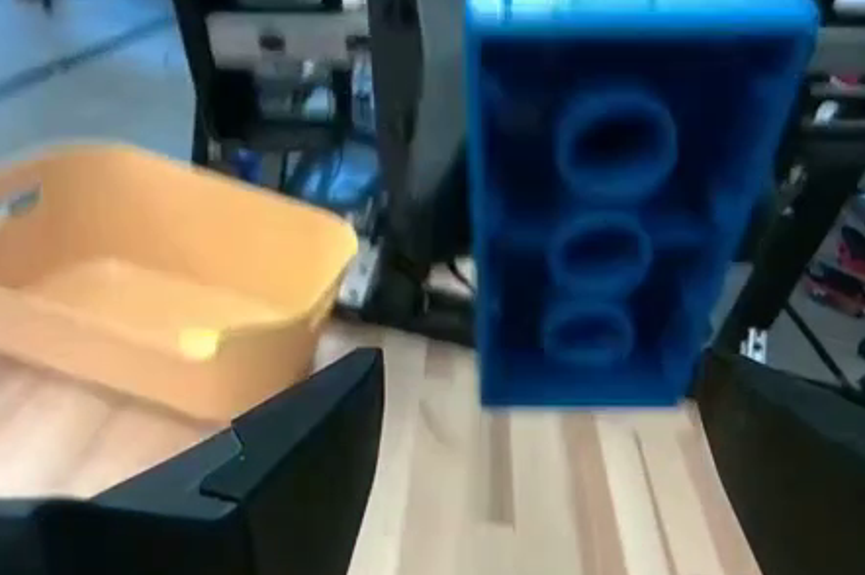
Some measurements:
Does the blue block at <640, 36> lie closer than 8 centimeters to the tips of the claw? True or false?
true

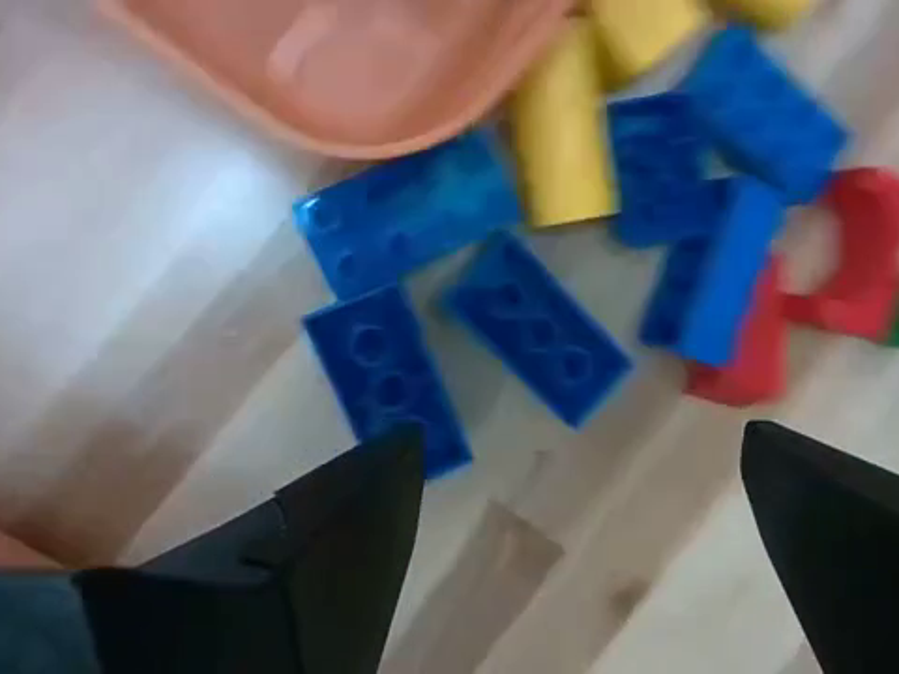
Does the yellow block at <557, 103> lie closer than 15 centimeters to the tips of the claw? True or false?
true

